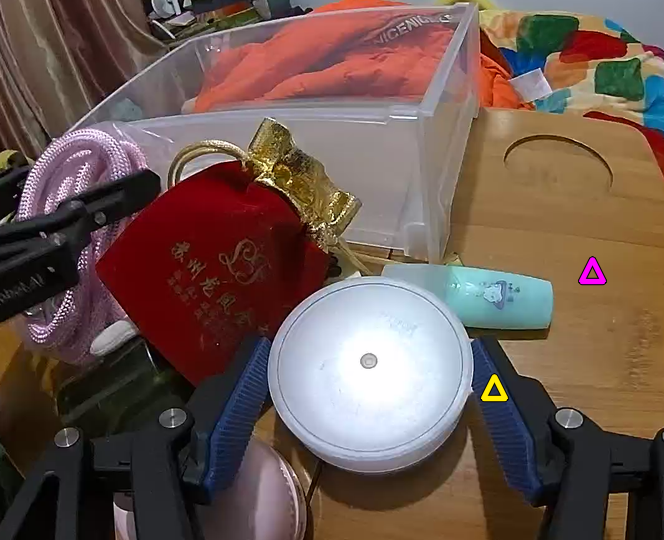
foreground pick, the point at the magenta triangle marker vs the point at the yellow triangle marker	the point at the yellow triangle marker
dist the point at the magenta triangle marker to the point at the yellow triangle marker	10.1 cm
